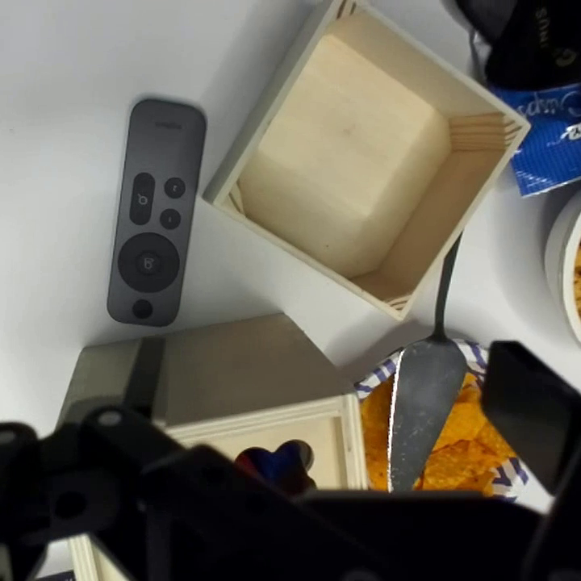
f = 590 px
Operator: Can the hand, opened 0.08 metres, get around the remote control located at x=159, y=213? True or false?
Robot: True
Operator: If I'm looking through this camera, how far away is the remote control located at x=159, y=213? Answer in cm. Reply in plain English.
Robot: The depth of the remote control located at x=159, y=213 is 37.1 centimetres.
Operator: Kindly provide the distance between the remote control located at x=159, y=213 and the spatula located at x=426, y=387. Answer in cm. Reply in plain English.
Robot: The spatula located at x=426, y=387 lies at a distance from the remote control located at x=159, y=213 of about 20.5 centimetres.
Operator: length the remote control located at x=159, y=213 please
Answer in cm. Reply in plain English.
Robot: The overall length of the remote control located at x=159, y=213 works out to 14.2 centimetres.
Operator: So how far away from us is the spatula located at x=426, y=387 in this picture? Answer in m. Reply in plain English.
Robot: The spatula located at x=426, y=387 sits 0.382 metres from the camera.
